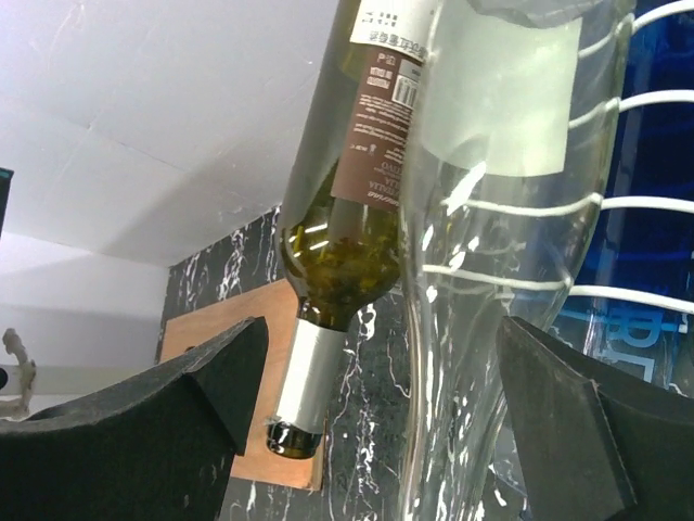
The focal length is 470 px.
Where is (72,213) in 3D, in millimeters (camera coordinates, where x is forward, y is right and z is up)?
(731, -406, 70)

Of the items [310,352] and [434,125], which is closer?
[434,125]

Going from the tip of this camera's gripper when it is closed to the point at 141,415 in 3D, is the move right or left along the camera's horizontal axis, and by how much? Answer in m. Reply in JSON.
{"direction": "left", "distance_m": 0.044}

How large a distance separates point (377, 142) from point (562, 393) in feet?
0.534

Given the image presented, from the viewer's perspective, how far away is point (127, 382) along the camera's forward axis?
0.315 ft

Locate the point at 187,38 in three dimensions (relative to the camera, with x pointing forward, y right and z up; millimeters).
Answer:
(393, -129, 180)

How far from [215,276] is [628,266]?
61.2 cm

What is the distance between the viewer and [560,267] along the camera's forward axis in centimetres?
17.5

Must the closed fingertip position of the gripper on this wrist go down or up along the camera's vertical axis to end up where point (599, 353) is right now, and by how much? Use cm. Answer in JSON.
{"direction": "down", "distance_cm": 3.4}

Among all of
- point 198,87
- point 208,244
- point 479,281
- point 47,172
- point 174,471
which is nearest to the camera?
point 174,471

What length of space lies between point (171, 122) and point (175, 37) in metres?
0.123

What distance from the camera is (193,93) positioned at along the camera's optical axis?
458 millimetres

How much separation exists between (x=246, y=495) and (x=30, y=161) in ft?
1.542

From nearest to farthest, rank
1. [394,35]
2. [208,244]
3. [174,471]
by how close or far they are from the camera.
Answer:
[174,471], [394,35], [208,244]

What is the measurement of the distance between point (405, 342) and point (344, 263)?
19.5 cm

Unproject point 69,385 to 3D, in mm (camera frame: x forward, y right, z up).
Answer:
(540, -304, -138)

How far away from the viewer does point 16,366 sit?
1.679 feet

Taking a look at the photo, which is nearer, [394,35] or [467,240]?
[467,240]

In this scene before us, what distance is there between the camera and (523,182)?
0.574ft

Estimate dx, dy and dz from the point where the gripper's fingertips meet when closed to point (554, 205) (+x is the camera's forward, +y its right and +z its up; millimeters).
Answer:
(25, 68, 42)

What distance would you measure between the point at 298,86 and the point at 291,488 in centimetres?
38.9

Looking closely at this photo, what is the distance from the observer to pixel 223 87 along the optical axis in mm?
446

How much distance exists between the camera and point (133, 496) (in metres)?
0.074

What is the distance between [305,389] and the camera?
24.2cm

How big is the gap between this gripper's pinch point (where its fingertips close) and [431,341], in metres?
0.040

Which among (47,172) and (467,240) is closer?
(467,240)

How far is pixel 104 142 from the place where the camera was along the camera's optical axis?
21.55 inches
